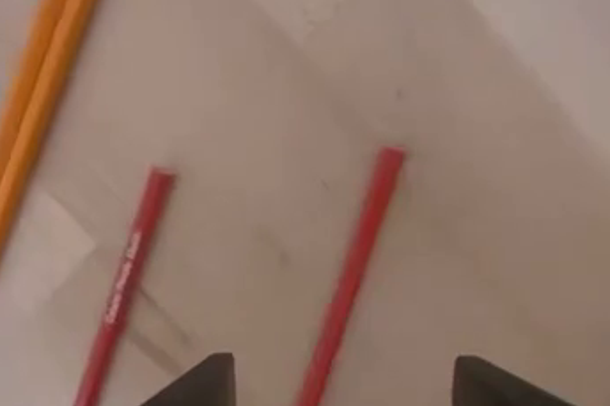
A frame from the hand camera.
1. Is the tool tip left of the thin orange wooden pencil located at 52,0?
No
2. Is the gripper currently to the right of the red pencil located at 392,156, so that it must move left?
No
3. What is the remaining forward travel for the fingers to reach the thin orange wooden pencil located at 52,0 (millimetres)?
Approximately 100mm
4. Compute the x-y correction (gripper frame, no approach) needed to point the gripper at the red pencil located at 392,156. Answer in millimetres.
Right 17mm, up 30mm
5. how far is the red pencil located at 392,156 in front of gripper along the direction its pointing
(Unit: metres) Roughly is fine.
Approximately 0.08m
